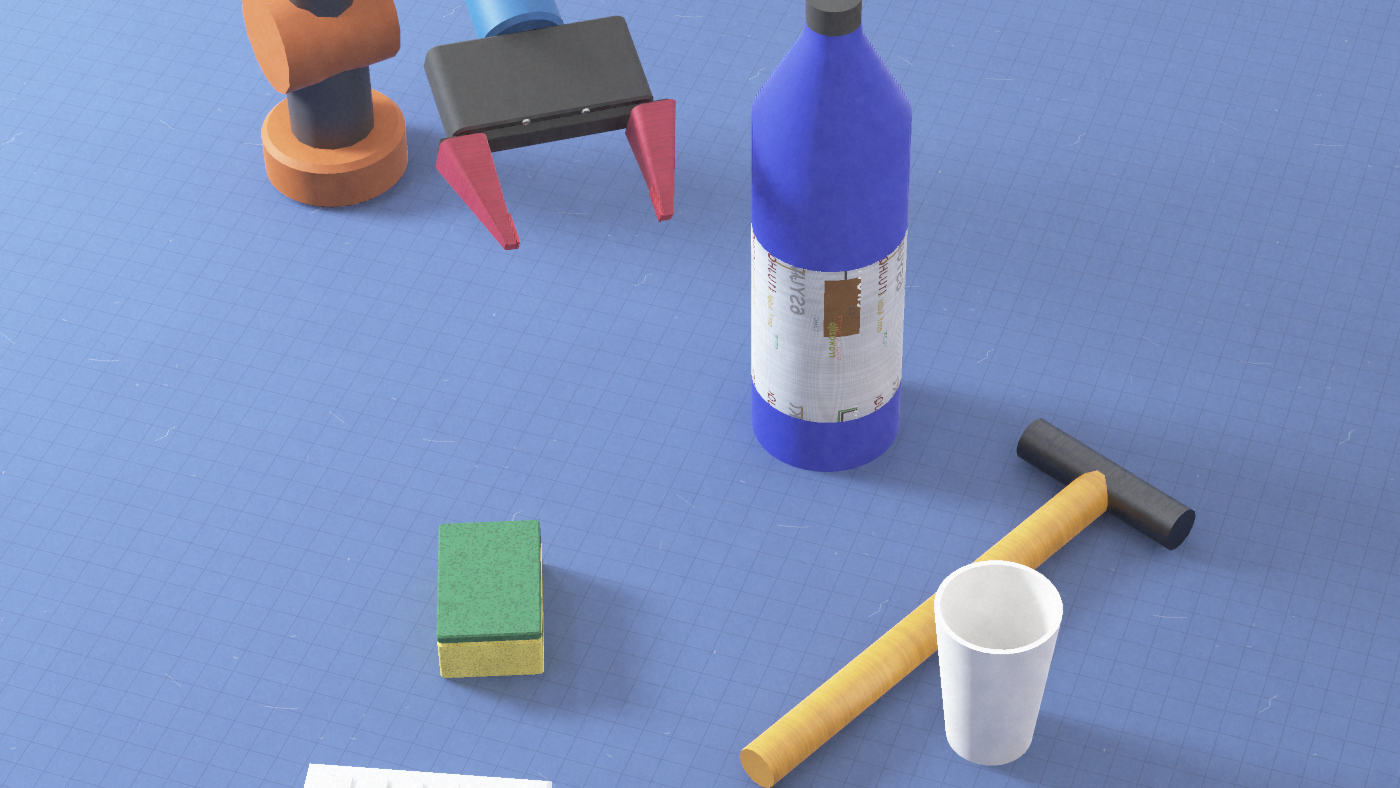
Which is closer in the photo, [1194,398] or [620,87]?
[620,87]

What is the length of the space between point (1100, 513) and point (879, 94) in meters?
0.289

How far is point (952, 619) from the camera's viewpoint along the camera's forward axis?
171.8 centimetres

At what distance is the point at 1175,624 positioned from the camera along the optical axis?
71.31 inches

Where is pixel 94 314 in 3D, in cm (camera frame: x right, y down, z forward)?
(-37.5, -4.9, 201.3)

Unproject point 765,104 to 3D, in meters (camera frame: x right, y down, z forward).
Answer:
(0.036, -0.157, 1.762)

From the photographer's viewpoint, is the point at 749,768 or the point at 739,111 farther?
the point at 739,111

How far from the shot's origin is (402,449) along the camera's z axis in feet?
6.304

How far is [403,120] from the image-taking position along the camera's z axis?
82.63 inches

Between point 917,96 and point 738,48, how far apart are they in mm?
131

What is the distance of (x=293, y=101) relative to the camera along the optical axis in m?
2.058

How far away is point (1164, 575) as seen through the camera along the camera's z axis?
1839 mm

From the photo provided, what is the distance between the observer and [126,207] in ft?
6.850

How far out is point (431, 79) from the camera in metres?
1.769

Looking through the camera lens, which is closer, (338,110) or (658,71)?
(338,110)

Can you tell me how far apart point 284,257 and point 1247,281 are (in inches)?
23.77

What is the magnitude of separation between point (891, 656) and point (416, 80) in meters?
0.621
